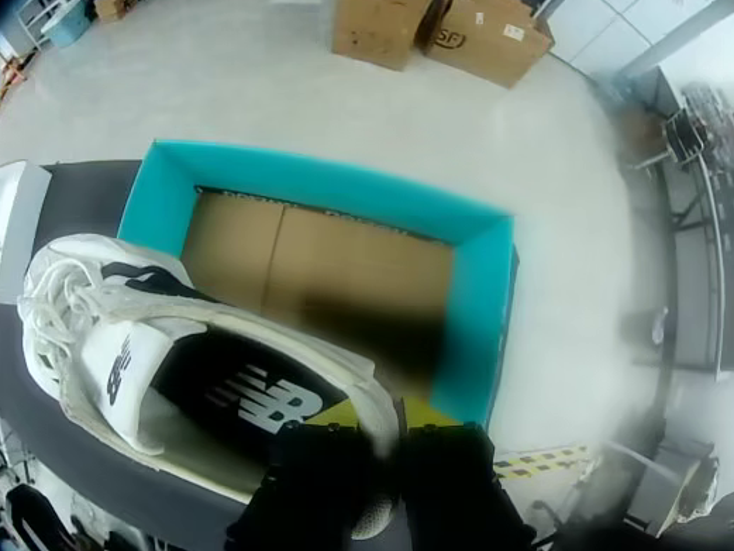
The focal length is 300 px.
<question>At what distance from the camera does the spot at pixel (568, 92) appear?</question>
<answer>approximately 1563 millimeters</answer>
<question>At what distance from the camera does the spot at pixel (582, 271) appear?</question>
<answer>approximately 1356 millimeters</answer>
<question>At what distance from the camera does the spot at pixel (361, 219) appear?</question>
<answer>approximately 398 millimeters</answer>
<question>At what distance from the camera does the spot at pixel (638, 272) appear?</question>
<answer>approximately 1428 millimeters</answer>
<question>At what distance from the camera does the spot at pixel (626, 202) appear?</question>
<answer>approximately 1491 millimeters</answer>
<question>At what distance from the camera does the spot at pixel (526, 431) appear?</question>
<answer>approximately 1207 millimeters</answer>
